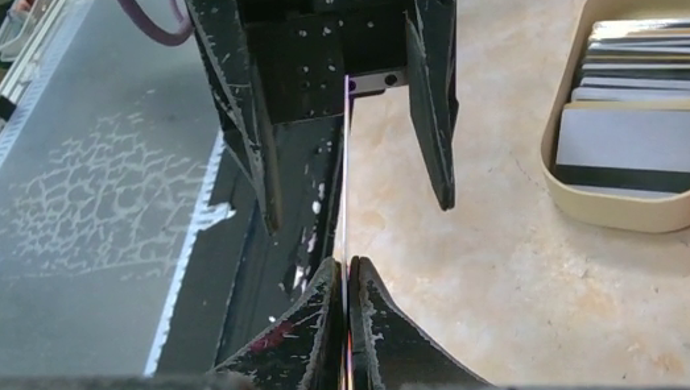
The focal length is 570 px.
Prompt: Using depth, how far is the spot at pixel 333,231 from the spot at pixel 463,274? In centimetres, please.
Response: 11.2 centimetres

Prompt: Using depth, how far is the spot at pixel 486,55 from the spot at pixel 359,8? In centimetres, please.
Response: 25.3 centimetres

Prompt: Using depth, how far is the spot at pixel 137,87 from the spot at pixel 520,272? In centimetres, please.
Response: 51.3 centimetres

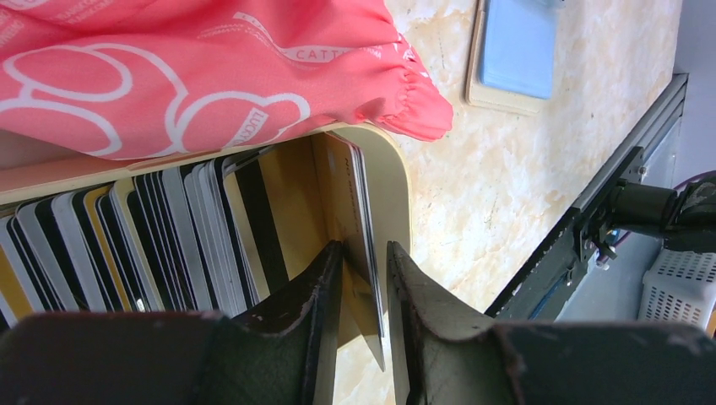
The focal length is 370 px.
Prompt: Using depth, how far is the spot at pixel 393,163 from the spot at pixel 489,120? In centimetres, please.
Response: 14.2 centimetres

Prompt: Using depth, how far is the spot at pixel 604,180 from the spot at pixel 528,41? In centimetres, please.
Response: 28.6 centimetres

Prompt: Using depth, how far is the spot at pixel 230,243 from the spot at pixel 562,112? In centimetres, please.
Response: 33.8 centimetres

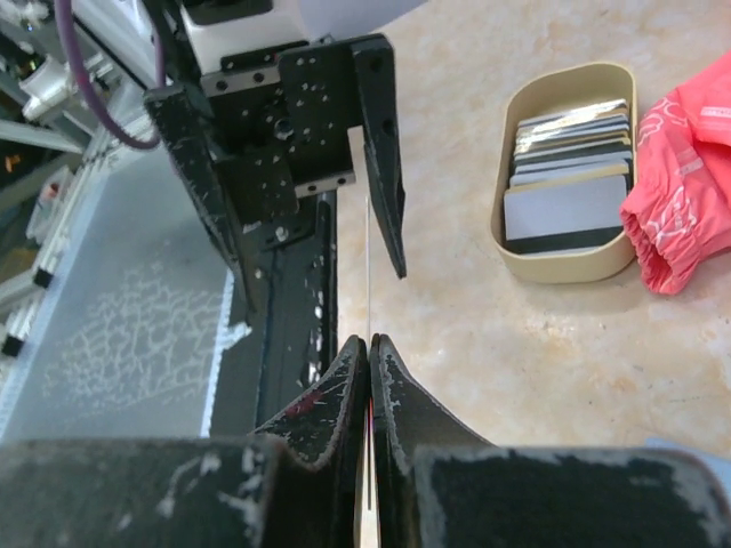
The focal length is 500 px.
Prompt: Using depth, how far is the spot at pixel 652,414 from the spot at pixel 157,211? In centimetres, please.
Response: 67.9 centimetres

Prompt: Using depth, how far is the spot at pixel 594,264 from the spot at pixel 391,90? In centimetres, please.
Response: 17.4 centimetres

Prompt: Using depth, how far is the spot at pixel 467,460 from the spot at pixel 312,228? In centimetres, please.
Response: 50.7 centimetres

